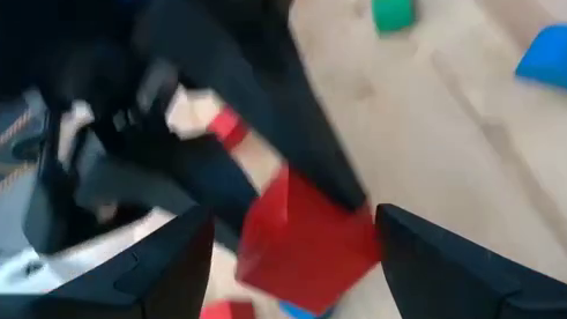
* **range to the cube from gripper tips:** 0.013 m
